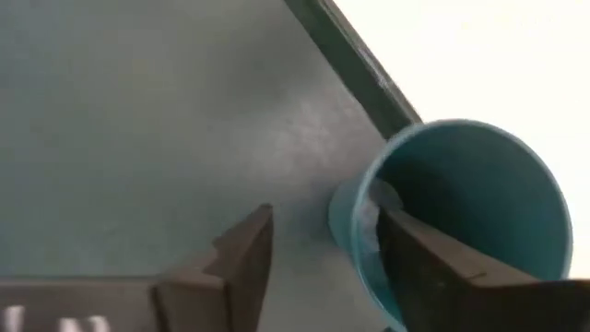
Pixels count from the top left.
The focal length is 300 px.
claw tip to the cup at (472,181) distance (centimetres) = 8.3
